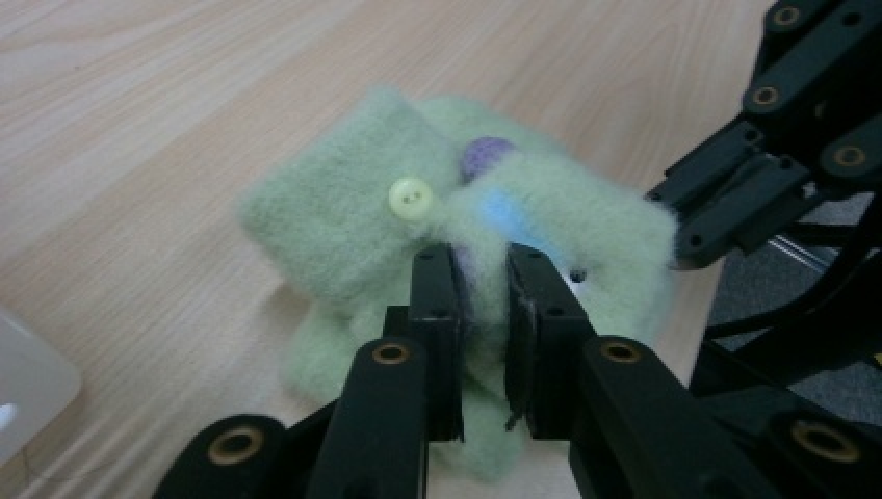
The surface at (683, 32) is 0 mm above the tabletop.
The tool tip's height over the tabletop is 36 mm.
